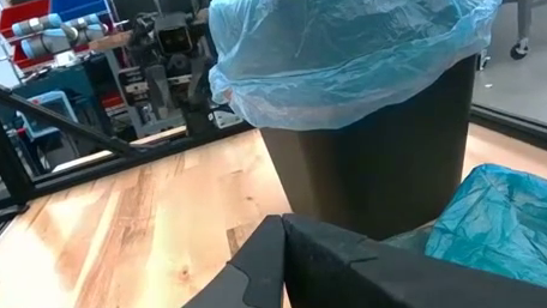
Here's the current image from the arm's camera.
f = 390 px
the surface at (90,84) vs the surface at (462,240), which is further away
The surface at (90,84).
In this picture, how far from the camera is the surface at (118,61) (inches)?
97.7 inches.
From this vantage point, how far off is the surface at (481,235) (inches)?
7.9 inches.
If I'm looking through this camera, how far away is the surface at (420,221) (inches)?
14.4 inches.
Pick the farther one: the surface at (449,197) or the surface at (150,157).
The surface at (150,157).
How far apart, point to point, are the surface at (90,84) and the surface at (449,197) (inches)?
98.7 inches.
